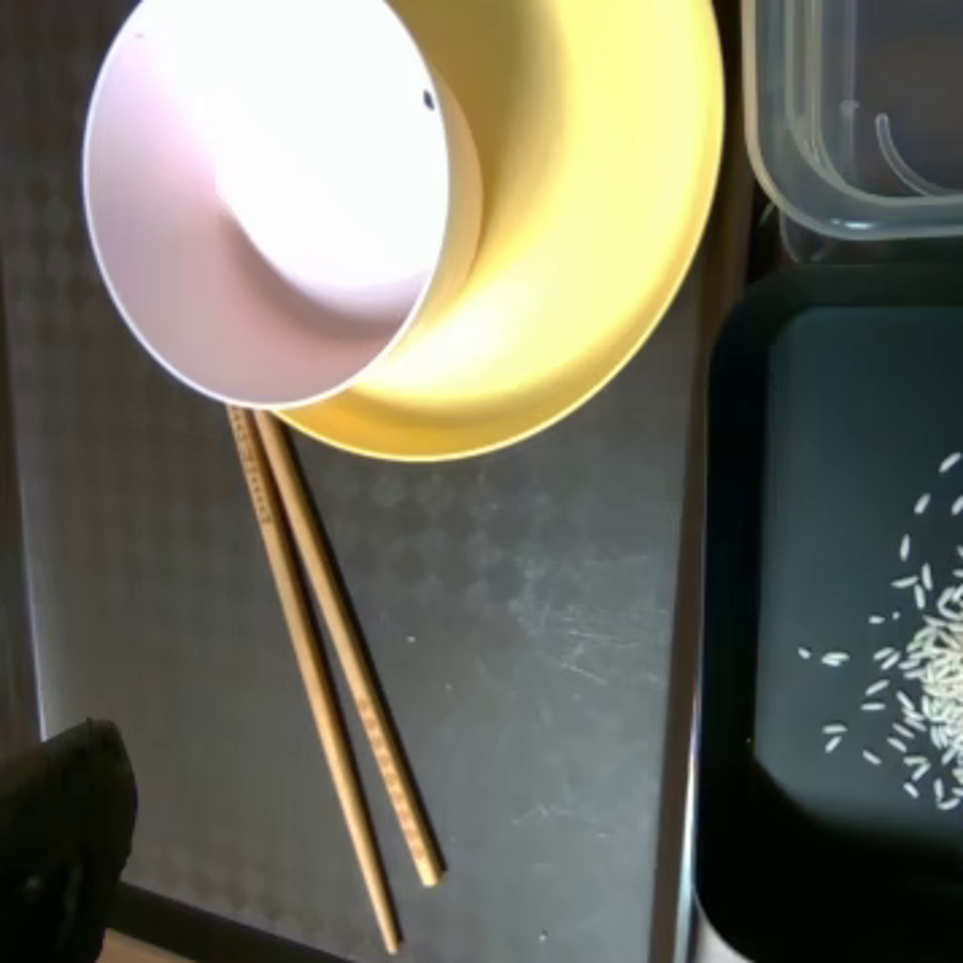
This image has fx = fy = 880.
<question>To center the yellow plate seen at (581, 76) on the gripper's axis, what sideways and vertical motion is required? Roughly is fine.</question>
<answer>right by 0.01 metres, up by 0.07 metres</answer>
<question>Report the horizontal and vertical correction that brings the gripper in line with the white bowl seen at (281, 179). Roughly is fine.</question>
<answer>left by 0.09 metres, up by 0.04 metres</answer>
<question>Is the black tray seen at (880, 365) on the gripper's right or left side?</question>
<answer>right</answer>
